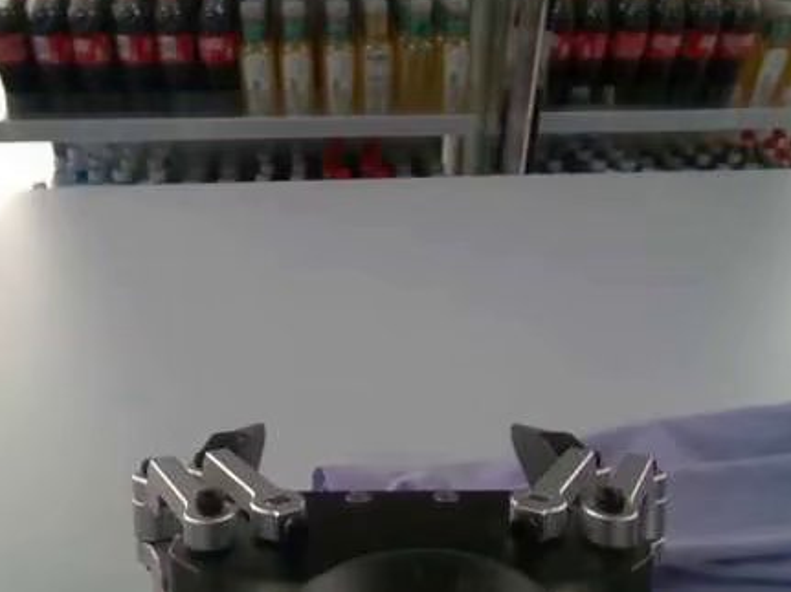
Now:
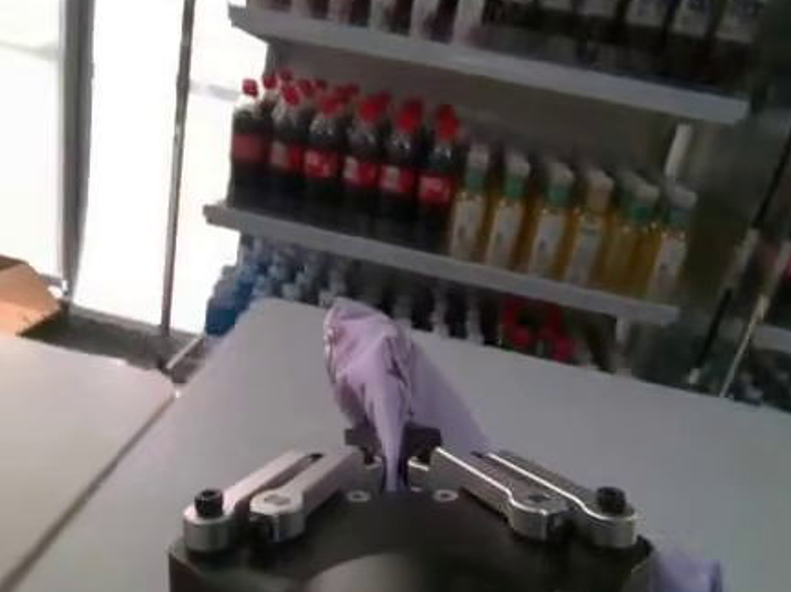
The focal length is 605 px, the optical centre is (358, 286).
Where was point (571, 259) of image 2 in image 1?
[367, 89]
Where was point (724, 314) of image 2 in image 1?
[509, 110]
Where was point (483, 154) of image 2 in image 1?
[256, 2]
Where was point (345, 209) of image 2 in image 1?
[135, 92]
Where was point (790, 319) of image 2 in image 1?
[577, 101]
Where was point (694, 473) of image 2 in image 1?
[421, 240]
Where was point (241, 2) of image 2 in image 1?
out of view
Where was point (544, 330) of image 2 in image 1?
[365, 166]
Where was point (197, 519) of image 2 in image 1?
on the gripper
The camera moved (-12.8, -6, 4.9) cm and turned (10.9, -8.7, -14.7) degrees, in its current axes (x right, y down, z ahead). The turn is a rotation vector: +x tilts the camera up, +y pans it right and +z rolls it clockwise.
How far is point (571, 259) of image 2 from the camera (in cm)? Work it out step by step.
Match in image 1: (367, 89)
Lens distortion: small
Corrected for the turn = (367, 89) rotated by (-10.9, 8.7, 14.7) degrees = (491, 227)
Disparity in x = 491 - 571 = -80 px
Pixels from centre = 491 - 358 = 133 px
Depth = (focal length × move right - pixels from centre × move ahead) / disparity = (605 × (-12.8) - 133 × 4.9) / (-80) = (-7744 - 651.7) / (-80) = -8395.7 / (-80) = 104.9 cm
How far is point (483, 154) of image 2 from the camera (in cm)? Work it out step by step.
Match in image 1: (256, 2)
Lens distortion: small
Corrected for the turn = (256, 2) rotated by (-10.9, 8.7, 14.7) degrees = (407, 129)
Disparity in x = 407 - 483 = -76 px
Pixels from centre = 407 - 358 = 49 px
Depth = (focal length × move right - pixels from centre × move ahead) / disparity = (605 × (-12.8) - 49 × 4.9) / (-76) = (-7744 - 240.1) / (-76) = -7984.1 / (-76) = 105.1 cm
